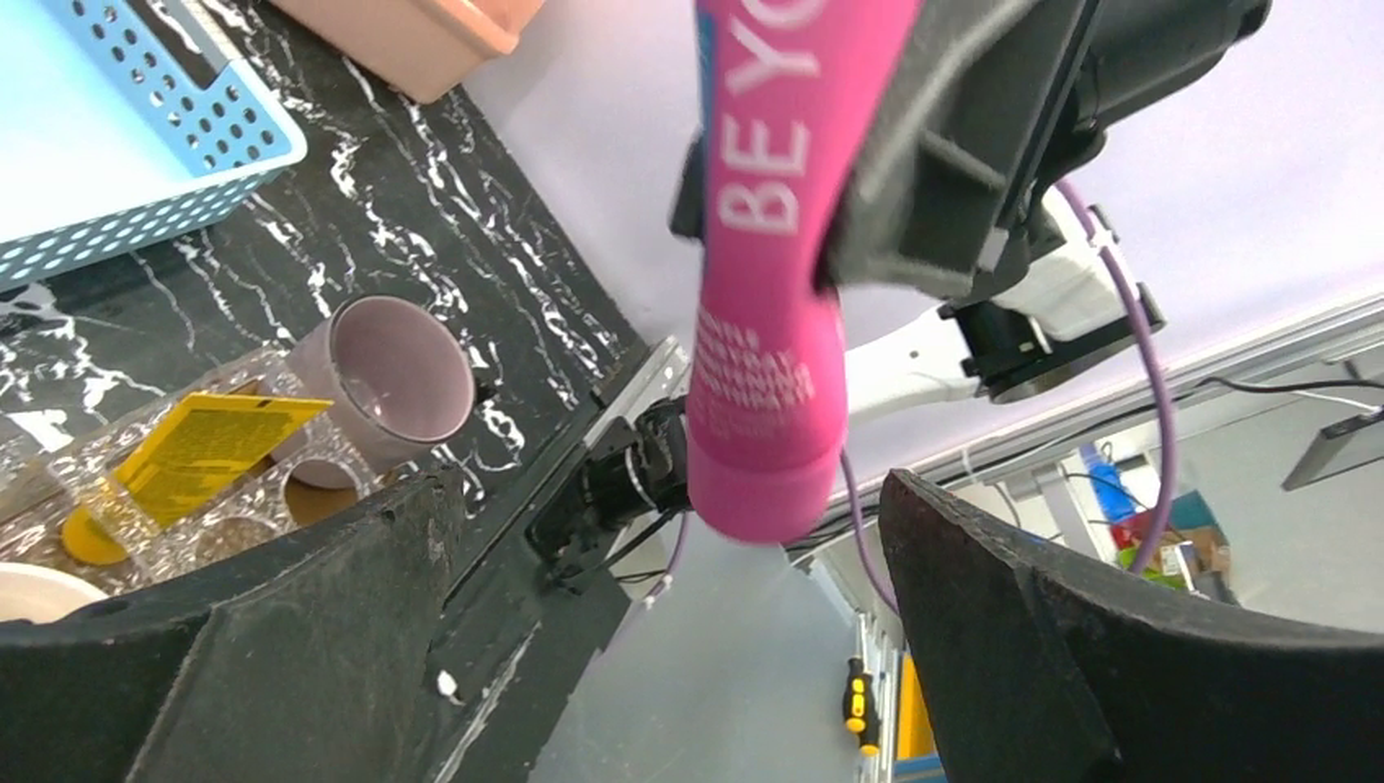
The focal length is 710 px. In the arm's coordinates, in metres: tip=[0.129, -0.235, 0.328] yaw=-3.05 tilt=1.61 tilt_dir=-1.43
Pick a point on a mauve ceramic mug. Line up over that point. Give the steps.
Mauve ceramic mug: pixel (382, 362)
Where the gripper would land: (75, 759)
Offset right in the picture ≈ 0.029 m
Offset up in the picture ≈ 0.215 m
Picture right, in the arm's axes = (cos(yaw), sin(yaw)) = (cos(-3.05), sin(-3.05)) = (-0.996, -0.091)
Picture up, in the arm's axes = (-sin(yaw), cos(yaw)) = (0.091, -0.996)
Move = offset right × picture right + offset up × picture up = 0.029 × (-0.996, -0.091) + 0.215 × (0.091, -0.996) = (-0.009, -0.217) m
New position = tip + move = (0.129, -0.235) + (-0.009, -0.217) = (0.120, -0.452) m
Length of the move = √((-0.009)² + (-0.217)²) = 0.217 m
Lined up before the move (within 0.02 m)? 0.217 ≥ 0.02, so no
